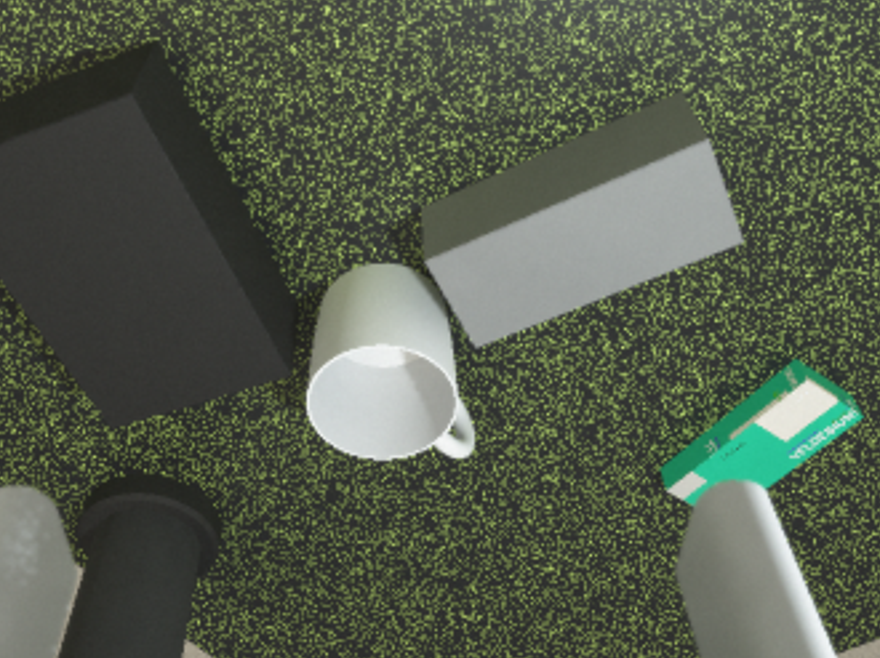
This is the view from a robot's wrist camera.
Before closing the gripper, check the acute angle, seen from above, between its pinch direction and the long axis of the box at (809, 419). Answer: about 55 deg
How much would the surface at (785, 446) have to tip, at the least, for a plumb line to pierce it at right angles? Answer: about 0 deg
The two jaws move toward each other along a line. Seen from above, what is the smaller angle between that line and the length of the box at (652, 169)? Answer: about 28 deg
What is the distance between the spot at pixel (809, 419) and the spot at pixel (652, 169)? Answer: about 215 mm
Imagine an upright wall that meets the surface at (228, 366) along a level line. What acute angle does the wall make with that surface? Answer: about 90 deg
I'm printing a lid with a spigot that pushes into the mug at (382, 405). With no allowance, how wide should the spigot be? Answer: about 72 mm
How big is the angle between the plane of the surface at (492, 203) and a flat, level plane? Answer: about 90 deg
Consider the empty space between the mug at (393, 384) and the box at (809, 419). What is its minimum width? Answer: about 138 mm
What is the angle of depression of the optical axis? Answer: about 53 deg
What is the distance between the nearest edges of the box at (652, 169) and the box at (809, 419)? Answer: about 126 mm
